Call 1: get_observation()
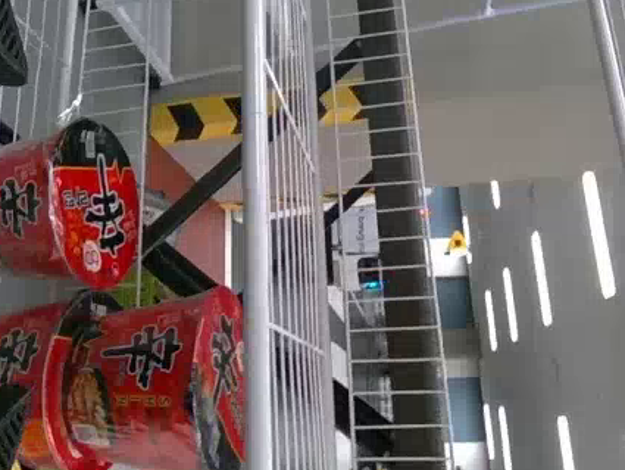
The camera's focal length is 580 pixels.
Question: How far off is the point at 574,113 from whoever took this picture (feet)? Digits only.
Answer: 5.8

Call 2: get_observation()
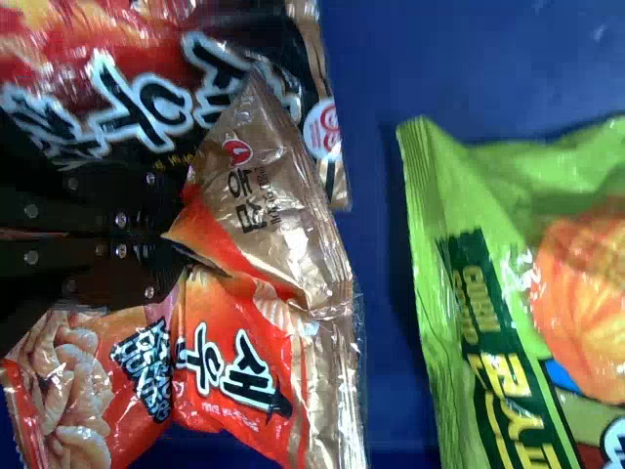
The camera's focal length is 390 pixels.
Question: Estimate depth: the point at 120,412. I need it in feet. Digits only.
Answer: 0.4

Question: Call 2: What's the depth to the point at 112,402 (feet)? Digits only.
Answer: 0.4

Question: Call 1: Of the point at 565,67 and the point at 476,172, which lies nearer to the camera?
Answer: point at 565,67

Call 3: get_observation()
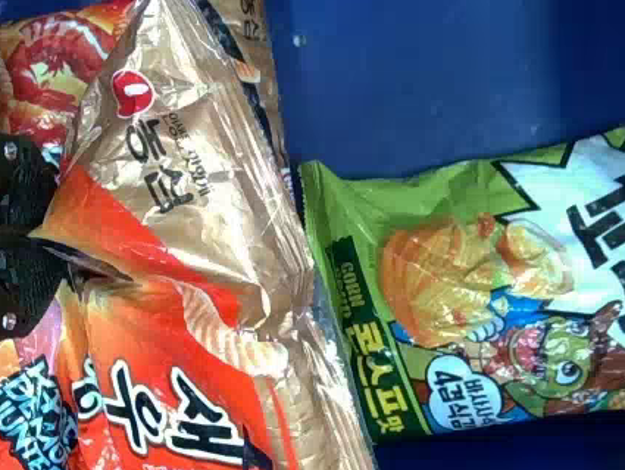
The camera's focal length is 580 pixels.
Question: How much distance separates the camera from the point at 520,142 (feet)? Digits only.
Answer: 0.8

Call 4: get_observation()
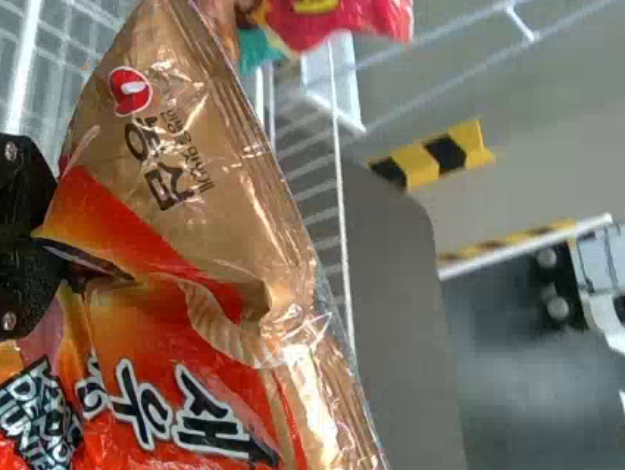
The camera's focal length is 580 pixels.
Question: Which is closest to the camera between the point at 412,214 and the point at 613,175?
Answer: point at 412,214

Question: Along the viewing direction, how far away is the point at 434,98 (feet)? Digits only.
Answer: 5.6

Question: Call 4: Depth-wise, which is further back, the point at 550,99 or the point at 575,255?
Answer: point at 575,255

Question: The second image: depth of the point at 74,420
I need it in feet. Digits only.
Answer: 0.4

